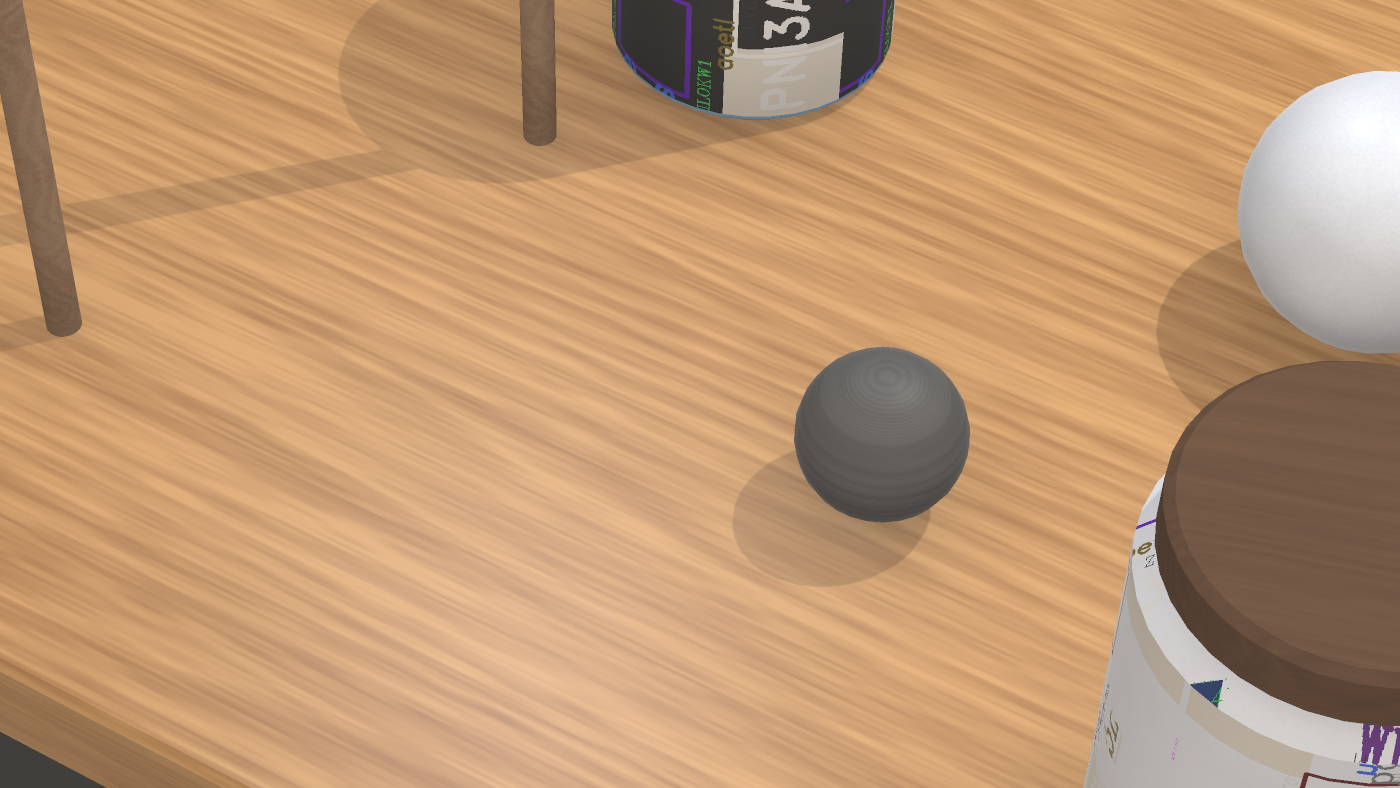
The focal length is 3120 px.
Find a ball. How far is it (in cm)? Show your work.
Pixel: (882, 434)
Edges: (860, 350), (903, 519)
Apparent size = √((903 − 860)² + (519 − 350)²) = 174 px
Physical size ≈ 3.9 cm
Distance = focal length × physical size / apparent size = 3120 × 3.9 / 174 = 69.9 cm
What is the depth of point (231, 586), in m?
0.700
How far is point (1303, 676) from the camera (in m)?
0.538
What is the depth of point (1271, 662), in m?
0.540
